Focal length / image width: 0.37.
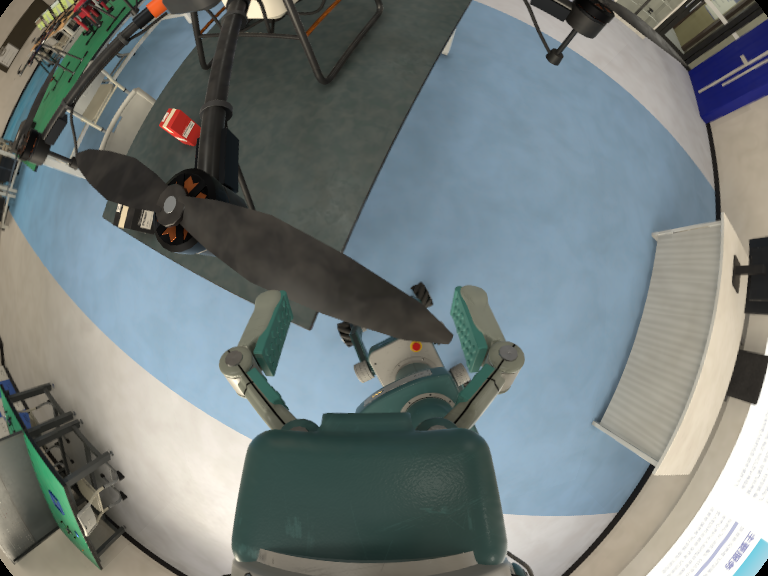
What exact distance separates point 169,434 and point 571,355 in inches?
116.94

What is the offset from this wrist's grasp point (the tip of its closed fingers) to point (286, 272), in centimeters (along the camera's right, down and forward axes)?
(-8.4, -2.0, 13.0)

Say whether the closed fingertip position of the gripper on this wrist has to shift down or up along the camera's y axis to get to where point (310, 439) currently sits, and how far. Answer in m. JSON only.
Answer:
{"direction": "down", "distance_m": 0.027}

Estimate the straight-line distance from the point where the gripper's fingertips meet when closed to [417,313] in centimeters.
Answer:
13.5

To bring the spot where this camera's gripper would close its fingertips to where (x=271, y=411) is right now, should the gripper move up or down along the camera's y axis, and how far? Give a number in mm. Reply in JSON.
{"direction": "down", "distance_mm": 31}

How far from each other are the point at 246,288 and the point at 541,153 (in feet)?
6.161

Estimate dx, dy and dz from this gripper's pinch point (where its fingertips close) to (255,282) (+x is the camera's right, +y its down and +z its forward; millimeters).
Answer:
(-120, -11, 138)

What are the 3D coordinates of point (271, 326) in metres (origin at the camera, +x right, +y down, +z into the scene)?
(-0.041, 0.014, 0.098)

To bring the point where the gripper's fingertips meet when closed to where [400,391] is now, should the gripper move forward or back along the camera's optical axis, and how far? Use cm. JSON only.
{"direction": "forward", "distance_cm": 58.5}

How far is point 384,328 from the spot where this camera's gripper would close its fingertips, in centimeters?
13.8

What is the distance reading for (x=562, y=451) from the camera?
1.573 m

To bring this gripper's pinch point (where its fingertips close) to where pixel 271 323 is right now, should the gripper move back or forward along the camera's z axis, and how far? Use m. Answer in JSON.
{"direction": "back", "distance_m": 0.021}

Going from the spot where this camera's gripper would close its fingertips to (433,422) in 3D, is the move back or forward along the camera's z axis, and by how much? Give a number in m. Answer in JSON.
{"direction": "back", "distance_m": 0.051}

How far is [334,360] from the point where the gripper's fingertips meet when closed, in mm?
1499

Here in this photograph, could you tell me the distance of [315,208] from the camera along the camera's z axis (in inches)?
31.16

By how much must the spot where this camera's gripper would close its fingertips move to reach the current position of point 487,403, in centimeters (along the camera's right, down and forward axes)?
(3.7, 2.9, -4.3)

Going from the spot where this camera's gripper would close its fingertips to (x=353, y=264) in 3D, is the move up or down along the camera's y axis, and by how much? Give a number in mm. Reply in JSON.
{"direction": "up", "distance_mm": 26}

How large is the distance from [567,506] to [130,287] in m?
3.991

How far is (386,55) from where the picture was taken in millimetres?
787

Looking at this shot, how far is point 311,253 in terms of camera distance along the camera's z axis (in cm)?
24.4
